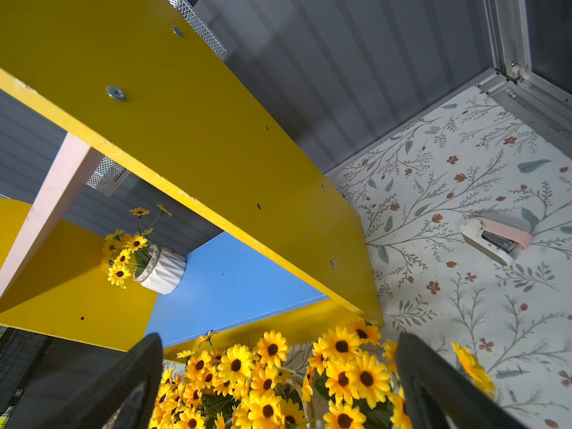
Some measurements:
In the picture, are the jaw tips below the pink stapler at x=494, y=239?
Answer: Yes.
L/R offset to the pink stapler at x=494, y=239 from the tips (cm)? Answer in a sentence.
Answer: The horizontal offset in the image from the tool tip to the pink stapler at x=494, y=239 is 26.5 cm right.
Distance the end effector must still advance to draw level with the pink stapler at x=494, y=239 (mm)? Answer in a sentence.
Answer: The remaining forward travel before the fingers are even with the pink stapler at x=494, y=239 is 196 mm.
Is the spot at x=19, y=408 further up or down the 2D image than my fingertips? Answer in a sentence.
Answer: In the 2D image, the spot at x=19, y=408 appears further down.
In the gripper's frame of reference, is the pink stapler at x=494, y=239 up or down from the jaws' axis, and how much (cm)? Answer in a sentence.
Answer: The gripper's vertical error to the pink stapler at x=494, y=239, expressed in its own frame, is 7.9 cm down.
